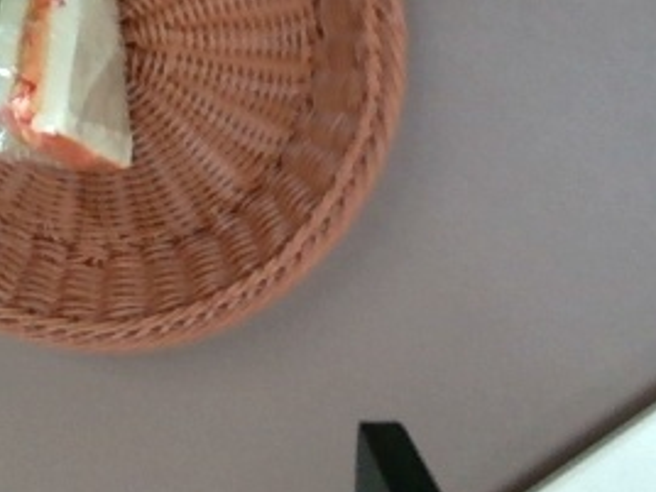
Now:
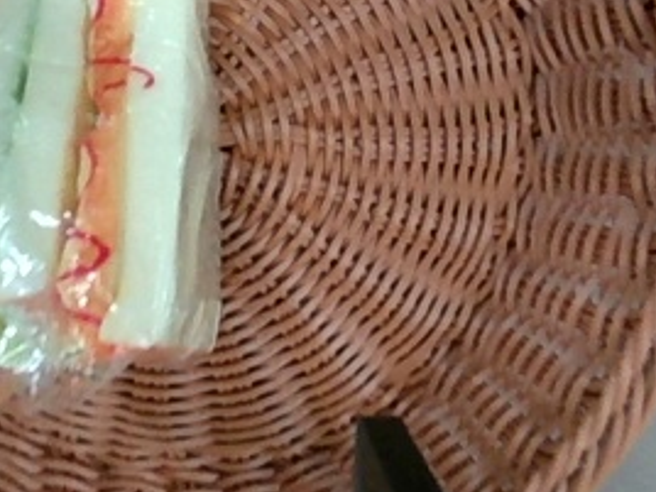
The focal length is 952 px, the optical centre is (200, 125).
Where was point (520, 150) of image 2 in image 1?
[309, 41]
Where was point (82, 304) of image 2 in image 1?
[21, 113]
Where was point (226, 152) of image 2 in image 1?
[129, 47]
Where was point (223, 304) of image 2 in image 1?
[134, 139]
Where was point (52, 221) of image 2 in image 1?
[8, 74]
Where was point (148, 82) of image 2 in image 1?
[60, 3]
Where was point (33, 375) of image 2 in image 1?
[0, 147]
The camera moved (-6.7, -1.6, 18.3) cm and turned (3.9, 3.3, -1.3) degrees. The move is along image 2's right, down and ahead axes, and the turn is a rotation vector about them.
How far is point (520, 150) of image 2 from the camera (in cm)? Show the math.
Match in image 1: (309, 41)
Lens distortion: small
With the camera's turn undone = (309, 41) rotated by (-3.9, -3.3, 1.3) degrees = (255, 108)
Parallax in x = 255 - 520 = -265 px
Pixels from centre = 255 - 200 = 55 px
Depth = (focal length * move right - pixels from centre * move ahead) / parallax = (952 * (-6.7) - 55 * 18.3) / (-265) = (-6378.4 - 1006.5) / (-265) = -7384.9 / (-265) = 27.9 cm
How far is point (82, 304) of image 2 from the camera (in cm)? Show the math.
Match in image 1: (21, 113)
Lens distortion: small
With the camera's turn undone = (21, 113) rotated by (-3.9, -3.3, 1.3) degrees = (-37, 173)
Parallax in y = 173 - 304 = -131 px
Pixels from centre = 173 - 125 = 48 px
Depth = (focal length * move down - pixels from centre * move ahead) / parallax = (952 * (-1.6) - 48 * 18.3) / (-131) = (-1523.2 - 878.4) / (-131) = -2401.6 / (-131) = 18.3 cm
